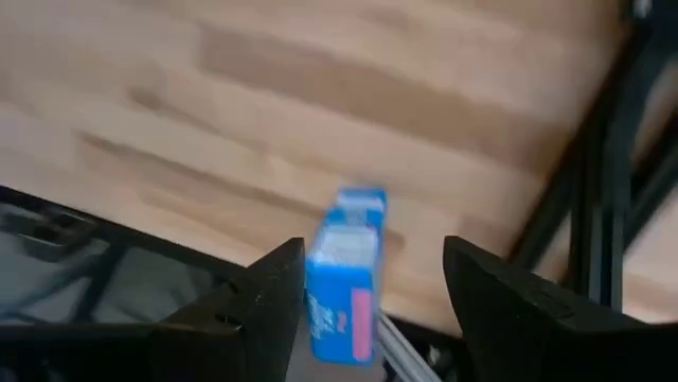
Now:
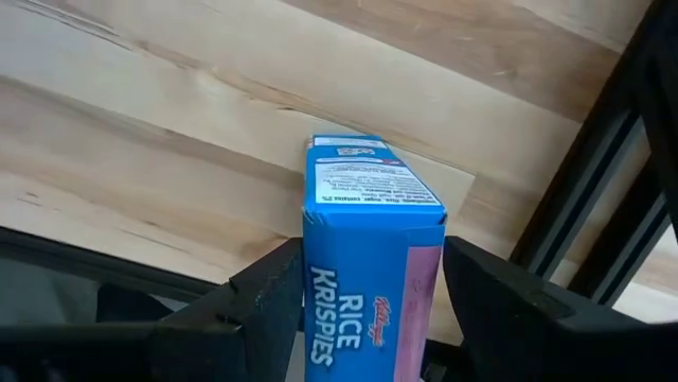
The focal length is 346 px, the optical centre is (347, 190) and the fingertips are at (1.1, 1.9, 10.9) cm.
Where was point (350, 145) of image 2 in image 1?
[354, 210]
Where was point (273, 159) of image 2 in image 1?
[316, 202]
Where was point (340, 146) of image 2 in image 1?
[348, 211]
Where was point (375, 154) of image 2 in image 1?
[366, 218]
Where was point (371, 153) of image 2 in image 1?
[364, 217]
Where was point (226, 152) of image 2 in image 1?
[286, 199]
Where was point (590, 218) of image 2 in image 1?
[556, 248]
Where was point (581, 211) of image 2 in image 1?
[548, 245]
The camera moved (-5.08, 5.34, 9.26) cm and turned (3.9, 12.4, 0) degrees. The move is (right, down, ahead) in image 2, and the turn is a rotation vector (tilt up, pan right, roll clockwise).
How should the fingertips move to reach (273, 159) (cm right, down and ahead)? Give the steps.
Same point in image 1: (316, 202)
Lens distortion: small
Without the rotation = (316, 202) rotated by (-3.9, -12.4, 0) degrees = (237, 227)
Shift in y = 227 - 159 = 68 px
Pixels from centre = 227 - 190 = 37 px
Depth = (focal length × move down - pixels from centre × move ahead) / shift = (346 × 5.34 - 37 × 9.26) / 68 = (1847.64 - 342.62) / 68 = 1505.02 / 68 = 22.1 cm
Right of the camera = (x - centre x) × depth / focal length = (273 - 347) × 22.1 / 346 = -4.7 cm
Down from the camera = (y - centre y) × depth / focal length = (159 - 190) × 22.1 / 346 = -2.0 cm
From the fingertips = (right, down, depth) - fingertips = (-4.7, -2.0, 22.1) - (1.1, 1.9, 10.9) = (-5.8, -3.9, 11.2) cm
Would closing now pinch that exact spot? no
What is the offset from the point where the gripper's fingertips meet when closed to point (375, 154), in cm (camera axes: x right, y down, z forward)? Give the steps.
Same point in image 1: (366, 218)
Lens distortion: small
Without the rotation = (366, 218) rotated by (-3.9, -12.4, 0) degrees = (290, 242)
Shift in y = 242 - 154 = 88 px
Pixels from centre = 242 - 190 = 52 px
Depth = (focal length × move down - pixels from centre × move ahead) / shift = (346 × 5.34 - 52 × 9.26) / 88 = (1847.64 - 481.52) / 88 = 1366.12 / 88 = 15.5 cm
Right of the camera = (x - centre x) × depth / focal length = (375 - 347) × 15.5 / 346 = 1.3 cm
Down from the camera = (y - centre y) × depth / focal length = (154 - 190) × 15.5 / 346 = -1.6 cm
From the fingertips = (right, down, depth) - fingertips = (1.3, -1.6, 15.5) - (1.1, 1.9, 10.9) = (0.2, -3.5, 4.6) cm
Would closing now pinch that exact spot? no
